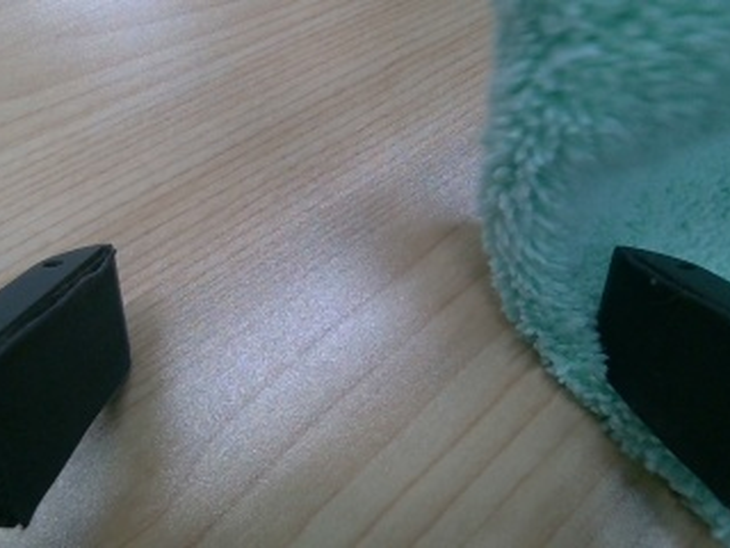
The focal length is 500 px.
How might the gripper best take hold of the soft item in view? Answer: Pinch a fold or edge and lift gently.
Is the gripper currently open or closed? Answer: It is open.
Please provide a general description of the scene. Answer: A fluffy green cloth lies on a light wooden surface with visible grain, occupying the right side of the view. Two dark gripper fingers extend in from the left and right edges, the right one in front of the cloth. Light reflects off the wood in several patches.
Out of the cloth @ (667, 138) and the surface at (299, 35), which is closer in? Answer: The cloth @ (667, 138).
